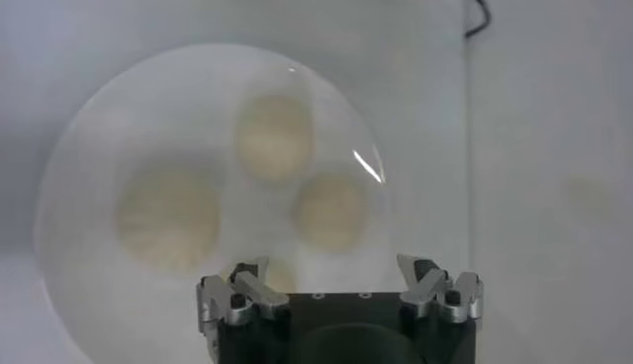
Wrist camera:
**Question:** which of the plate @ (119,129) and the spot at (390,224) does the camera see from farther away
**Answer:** The spot at (390,224)

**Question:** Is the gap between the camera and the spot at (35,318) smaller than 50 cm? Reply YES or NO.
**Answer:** YES

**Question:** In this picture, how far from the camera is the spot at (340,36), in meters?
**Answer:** 0.399 m

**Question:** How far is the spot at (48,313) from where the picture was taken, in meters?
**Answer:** 0.239 m

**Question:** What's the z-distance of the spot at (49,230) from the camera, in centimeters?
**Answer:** 24.0 cm

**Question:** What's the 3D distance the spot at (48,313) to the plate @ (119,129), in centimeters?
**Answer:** 14.6 cm

